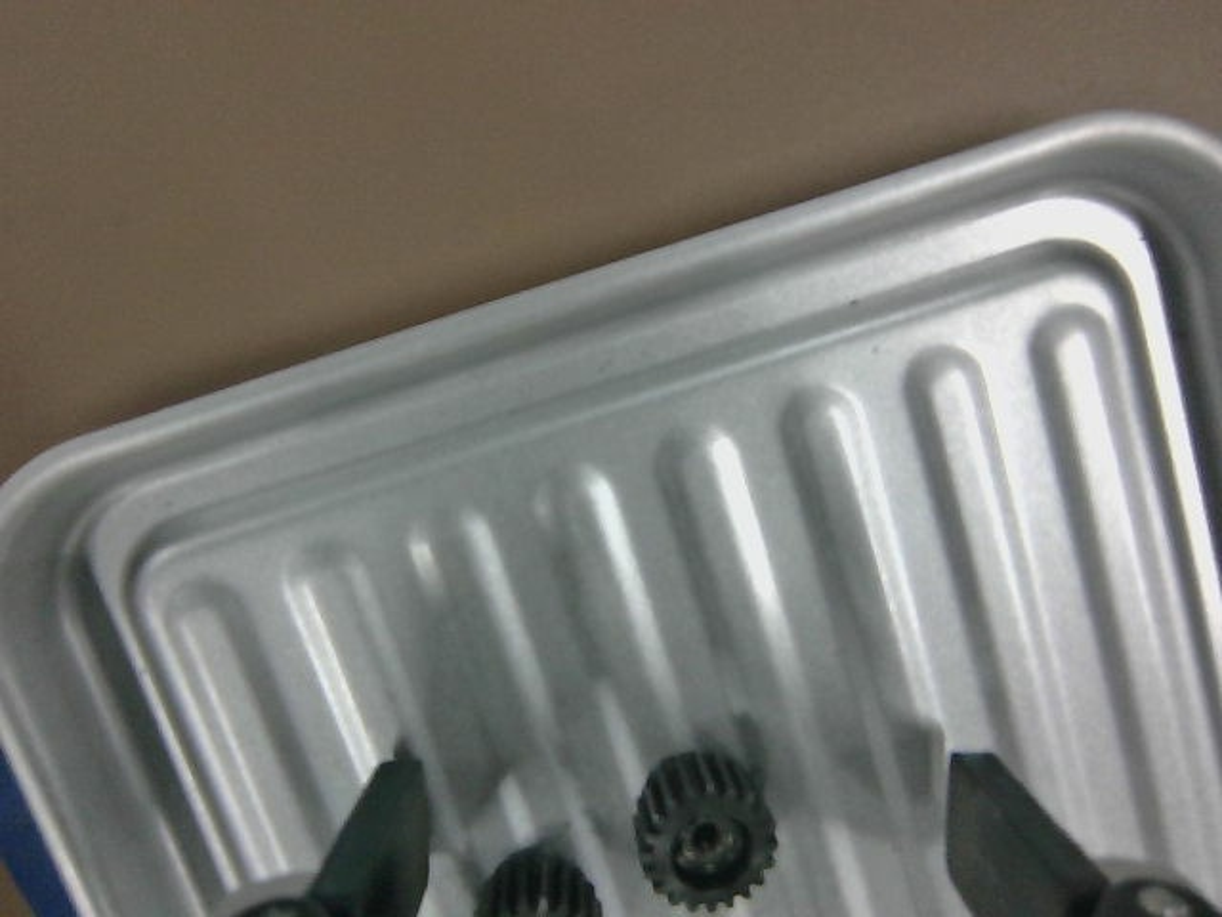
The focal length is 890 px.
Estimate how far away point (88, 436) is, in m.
0.13
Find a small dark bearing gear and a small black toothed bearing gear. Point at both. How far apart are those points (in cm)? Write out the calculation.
Small dark bearing gear: pixel (537, 883), depth ≈ 14.3 cm
Small black toothed bearing gear: pixel (707, 826), depth ≈ 14.0 cm
Offset across the image ≈ 2.9 cm
Depth offset = 14.3 − 14.0 = 0.3 cm
Distance = √(offset across the image² + depth offset²) = √(2.9² + 0.3²) = 2.9 cm
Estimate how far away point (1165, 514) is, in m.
0.14
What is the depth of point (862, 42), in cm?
13.3
